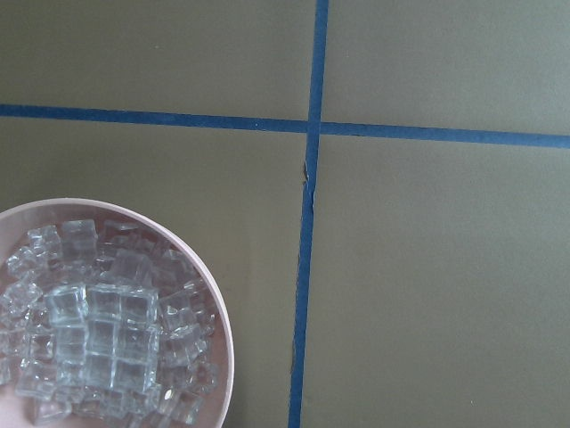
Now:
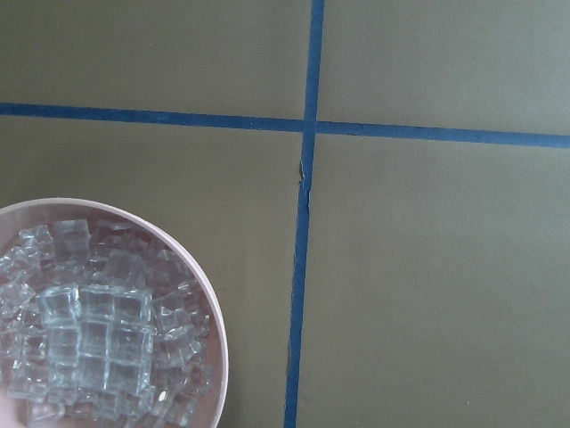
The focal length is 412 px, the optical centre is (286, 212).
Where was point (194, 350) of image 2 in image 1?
[200, 349]
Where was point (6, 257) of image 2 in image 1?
[15, 257]
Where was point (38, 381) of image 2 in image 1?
[46, 379]
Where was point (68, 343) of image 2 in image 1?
[75, 342]
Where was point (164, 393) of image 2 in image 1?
[170, 392]
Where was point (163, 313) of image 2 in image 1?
[169, 312]
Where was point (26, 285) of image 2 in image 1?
[34, 285]
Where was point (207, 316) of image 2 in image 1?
[212, 316]
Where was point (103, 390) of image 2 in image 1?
[110, 388]
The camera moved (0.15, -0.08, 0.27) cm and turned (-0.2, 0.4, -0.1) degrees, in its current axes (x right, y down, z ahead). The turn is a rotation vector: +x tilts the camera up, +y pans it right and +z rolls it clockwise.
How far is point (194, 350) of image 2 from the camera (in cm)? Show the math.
Match in image 1: (200, 349)
Lens distortion: small
Without the rotation = (200, 349) rotated by (0.2, -0.4, 0.1) degrees = (197, 347)
Shift in x = 197 − 194 = 3 px, too small to triangulate
Depth by eye ≈ 29.2 cm
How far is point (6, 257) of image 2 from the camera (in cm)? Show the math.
Match in image 1: (15, 257)
Lens distortion: small
Without the rotation = (15, 257) rotated by (0.2, -0.4, 0.1) degrees = (11, 255)
Shift in x = 11 − 6 = 5 px, too small to triangulate
Depth by eye ≈ 29.0 cm
